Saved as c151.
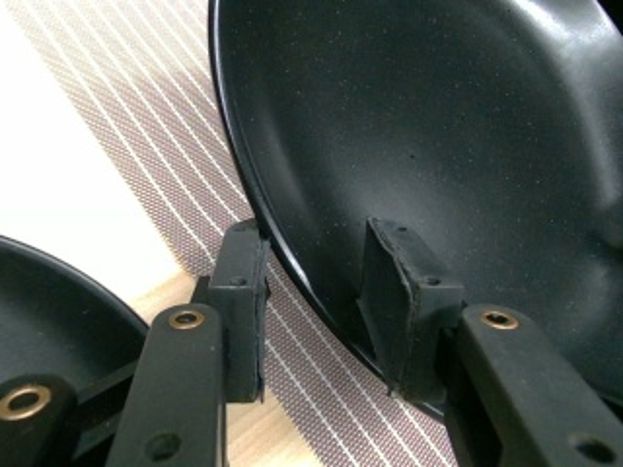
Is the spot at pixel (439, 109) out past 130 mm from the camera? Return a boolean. true
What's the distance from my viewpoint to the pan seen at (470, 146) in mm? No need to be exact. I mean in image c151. approx. 179 mm
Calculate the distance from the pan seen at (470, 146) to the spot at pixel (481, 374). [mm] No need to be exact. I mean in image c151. approx. 135 mm
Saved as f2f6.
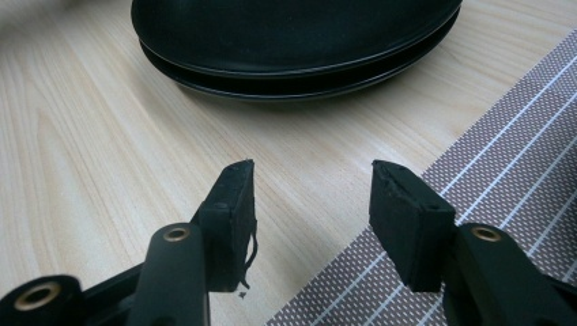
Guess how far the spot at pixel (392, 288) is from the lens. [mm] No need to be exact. approx. 114 mm
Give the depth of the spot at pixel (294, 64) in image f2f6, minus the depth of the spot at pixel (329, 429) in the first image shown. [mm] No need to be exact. -47 mm
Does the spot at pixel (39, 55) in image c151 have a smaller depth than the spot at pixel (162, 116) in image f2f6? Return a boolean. false
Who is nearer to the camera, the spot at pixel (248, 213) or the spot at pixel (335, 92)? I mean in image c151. the spot at pixel (335, 92)
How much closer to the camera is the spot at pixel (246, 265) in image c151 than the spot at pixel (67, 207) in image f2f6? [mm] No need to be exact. 70 mm
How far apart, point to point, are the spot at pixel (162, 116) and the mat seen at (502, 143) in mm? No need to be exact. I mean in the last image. approx. 189 mm
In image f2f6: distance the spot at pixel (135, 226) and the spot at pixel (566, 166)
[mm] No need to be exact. approx. 204 mm
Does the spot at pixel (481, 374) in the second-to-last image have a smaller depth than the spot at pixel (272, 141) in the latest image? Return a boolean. true
